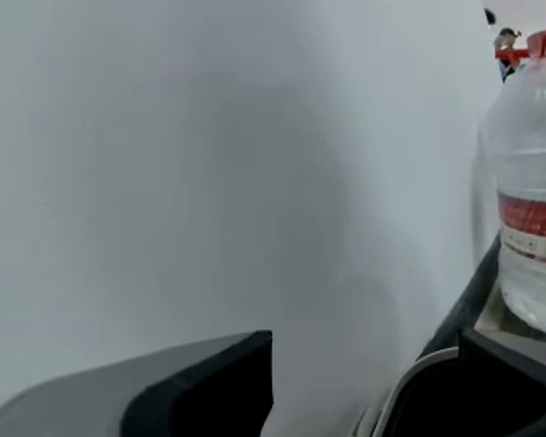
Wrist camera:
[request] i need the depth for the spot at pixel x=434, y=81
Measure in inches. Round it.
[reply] 11in
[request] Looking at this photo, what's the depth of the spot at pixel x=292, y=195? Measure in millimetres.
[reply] 179mm
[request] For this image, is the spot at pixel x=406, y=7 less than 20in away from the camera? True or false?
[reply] true
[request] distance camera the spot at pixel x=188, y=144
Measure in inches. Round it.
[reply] 6in
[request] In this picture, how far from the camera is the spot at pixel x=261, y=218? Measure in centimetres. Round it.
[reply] 17cm
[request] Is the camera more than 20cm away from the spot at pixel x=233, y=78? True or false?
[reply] false
